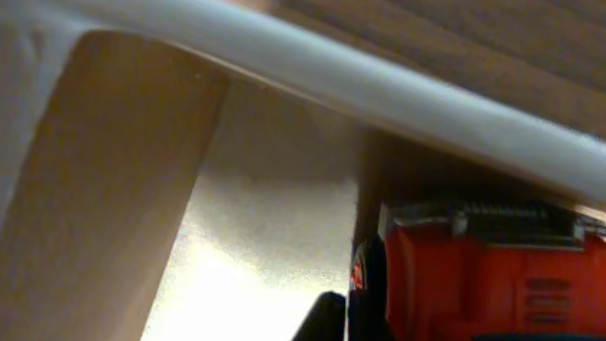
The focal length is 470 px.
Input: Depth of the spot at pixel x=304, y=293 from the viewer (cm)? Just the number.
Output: 13.4
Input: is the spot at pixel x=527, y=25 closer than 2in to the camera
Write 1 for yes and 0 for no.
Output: 0
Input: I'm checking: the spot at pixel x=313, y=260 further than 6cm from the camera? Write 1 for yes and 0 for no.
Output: 1
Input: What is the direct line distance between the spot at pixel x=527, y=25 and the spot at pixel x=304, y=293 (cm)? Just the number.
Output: 9.9
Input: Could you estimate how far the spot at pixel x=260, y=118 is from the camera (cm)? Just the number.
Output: 12.9
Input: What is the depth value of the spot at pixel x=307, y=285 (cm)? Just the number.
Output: 13.4
